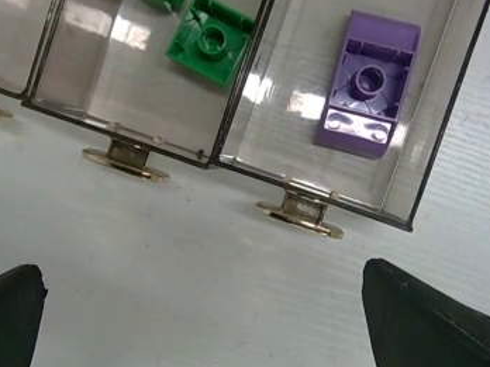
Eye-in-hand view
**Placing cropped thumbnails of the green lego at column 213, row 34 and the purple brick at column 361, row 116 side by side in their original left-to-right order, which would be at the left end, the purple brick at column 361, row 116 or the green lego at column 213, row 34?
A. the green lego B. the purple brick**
A

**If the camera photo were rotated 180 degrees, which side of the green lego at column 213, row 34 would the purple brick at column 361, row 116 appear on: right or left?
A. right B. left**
B

